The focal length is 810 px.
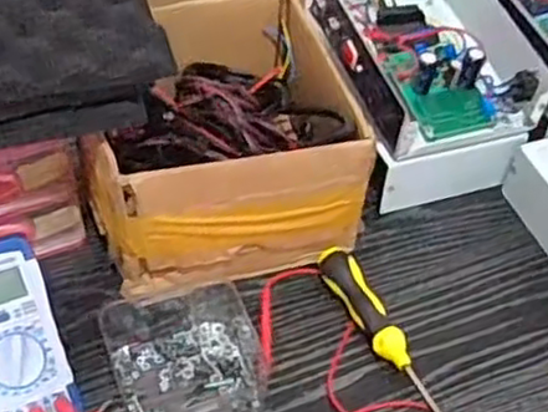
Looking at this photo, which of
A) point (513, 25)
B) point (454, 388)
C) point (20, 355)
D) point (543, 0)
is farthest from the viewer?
point (543, 0)

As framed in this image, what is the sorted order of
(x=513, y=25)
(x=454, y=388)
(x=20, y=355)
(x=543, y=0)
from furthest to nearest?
(x=543, y=0) > (x=513, y=25) > (x=454, y=388) > (x=20, y=355)

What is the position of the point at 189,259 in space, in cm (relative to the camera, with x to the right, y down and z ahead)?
(-6.7, 4.3, 63.7)

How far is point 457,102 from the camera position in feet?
2.407

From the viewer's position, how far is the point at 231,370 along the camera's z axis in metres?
0.604

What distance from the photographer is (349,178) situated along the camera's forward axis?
0.620 m

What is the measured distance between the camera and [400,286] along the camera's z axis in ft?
2.196

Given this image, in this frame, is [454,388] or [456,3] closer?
[454,388]

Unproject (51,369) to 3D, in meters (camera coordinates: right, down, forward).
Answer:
(-0.153, 0.112, 0.551)

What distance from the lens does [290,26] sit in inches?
28.54

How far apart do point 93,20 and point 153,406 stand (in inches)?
10.83

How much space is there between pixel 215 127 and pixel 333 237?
12.9 cm

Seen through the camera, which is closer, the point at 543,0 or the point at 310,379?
the point at 310,379

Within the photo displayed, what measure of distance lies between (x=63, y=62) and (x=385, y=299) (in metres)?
0.311

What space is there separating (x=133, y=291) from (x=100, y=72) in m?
0.189

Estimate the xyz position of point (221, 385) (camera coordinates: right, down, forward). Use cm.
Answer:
(-3.9, 13.4, 59.6)

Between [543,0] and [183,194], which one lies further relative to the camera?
[543,0]

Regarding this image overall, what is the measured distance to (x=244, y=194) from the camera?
0.596m

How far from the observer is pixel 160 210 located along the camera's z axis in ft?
1.893

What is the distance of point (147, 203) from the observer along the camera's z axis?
0.569 m

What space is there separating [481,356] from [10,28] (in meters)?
0.416

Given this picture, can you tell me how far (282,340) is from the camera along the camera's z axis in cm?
63.8

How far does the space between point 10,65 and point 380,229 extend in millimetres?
347
